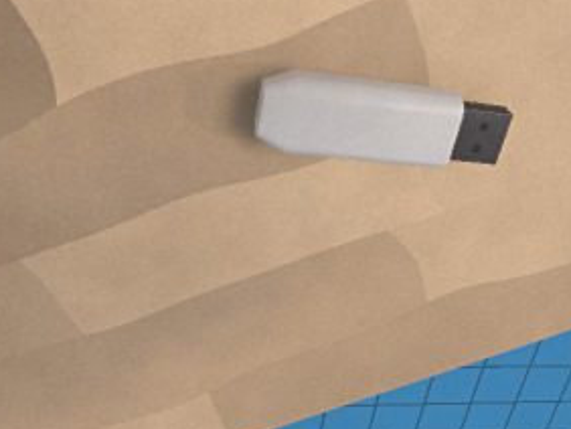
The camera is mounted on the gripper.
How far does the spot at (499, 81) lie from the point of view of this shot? Roughly 5.6 in
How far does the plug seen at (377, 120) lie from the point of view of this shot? Roughly 5.3 in
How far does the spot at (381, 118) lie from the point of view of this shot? Roughly 5.3 in
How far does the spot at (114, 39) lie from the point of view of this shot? Roughly 5.1 in
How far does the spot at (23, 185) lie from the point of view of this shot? Roughly 5.6 in
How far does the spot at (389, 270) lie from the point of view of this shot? Roughly 6.6 in
